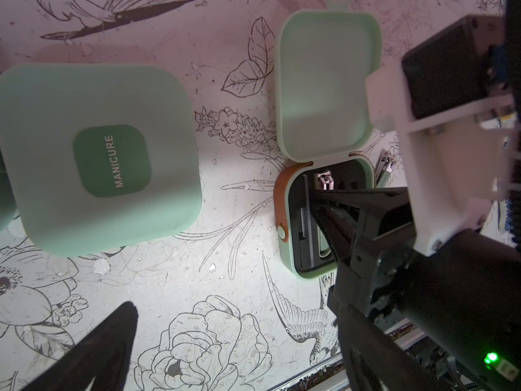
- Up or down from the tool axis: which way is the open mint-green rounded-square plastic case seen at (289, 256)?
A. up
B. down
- B. down
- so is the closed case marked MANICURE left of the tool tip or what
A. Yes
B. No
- A. Yes
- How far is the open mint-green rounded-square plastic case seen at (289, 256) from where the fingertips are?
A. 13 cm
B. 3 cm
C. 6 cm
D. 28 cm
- A. 13 cm
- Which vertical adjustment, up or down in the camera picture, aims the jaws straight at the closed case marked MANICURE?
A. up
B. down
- A. up
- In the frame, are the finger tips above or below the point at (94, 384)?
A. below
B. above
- B. above
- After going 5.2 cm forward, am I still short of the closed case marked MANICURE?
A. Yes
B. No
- A. Yes
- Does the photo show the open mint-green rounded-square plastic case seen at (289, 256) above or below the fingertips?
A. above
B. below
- A. above
